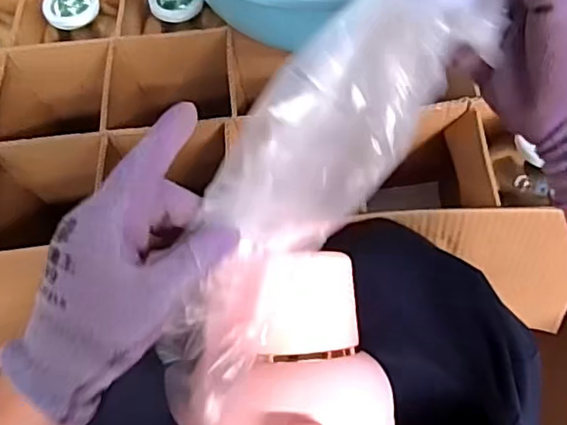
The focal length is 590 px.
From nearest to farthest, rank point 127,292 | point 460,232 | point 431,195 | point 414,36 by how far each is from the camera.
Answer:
point 414,36 < point 127,292 < point 460,232 < point 431,195

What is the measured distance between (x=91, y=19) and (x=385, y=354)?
1.494 feet

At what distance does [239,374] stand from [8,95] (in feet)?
1.520

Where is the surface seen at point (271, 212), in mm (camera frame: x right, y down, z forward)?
(-6, 0, 321)

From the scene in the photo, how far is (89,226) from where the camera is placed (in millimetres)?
297

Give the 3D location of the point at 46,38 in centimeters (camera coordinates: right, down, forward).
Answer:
(-25.9, -19.1, 64.5)

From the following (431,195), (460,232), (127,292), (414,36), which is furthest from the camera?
(431,195)

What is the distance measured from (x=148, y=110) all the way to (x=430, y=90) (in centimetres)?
47.5

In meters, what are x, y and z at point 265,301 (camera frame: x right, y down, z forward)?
(-0.010, 0.051, 0.347)

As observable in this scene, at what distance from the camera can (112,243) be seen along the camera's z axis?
0.297 m

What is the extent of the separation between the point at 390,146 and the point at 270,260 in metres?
0.113

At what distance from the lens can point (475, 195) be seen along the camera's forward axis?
0.518 meters

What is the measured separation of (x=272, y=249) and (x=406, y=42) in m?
0.145

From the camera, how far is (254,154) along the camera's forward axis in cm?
30.6

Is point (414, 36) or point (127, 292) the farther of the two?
point (127, 292)

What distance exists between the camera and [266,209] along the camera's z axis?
320mm

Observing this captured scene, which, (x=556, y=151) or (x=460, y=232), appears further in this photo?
(x=460, y=232)

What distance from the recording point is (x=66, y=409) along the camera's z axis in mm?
296

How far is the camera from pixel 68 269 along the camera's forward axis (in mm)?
292

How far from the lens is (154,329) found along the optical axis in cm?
30.6

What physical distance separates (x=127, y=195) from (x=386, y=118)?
134mm

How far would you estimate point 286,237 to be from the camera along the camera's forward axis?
0.354m
